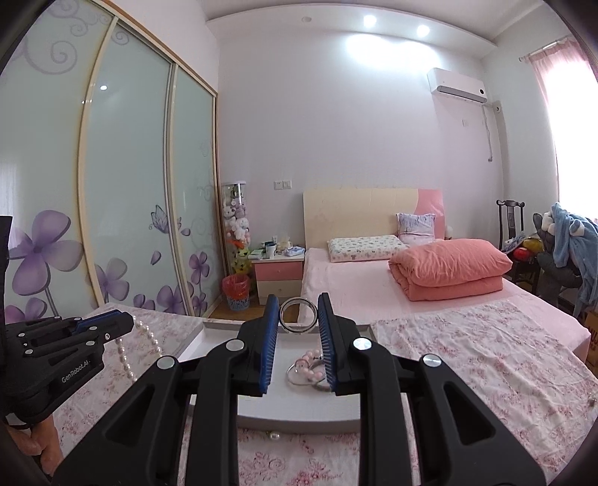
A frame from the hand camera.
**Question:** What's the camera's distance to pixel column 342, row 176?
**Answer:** Close to 219 centimeters.

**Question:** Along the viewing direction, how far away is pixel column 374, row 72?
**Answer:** The camera is 193 centimeters from pixel column 374, row 72.

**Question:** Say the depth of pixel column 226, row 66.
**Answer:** Somewhere near 202 centimeters.

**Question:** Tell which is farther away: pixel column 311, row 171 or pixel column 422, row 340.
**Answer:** The more distant is pixel column 311, row 171.

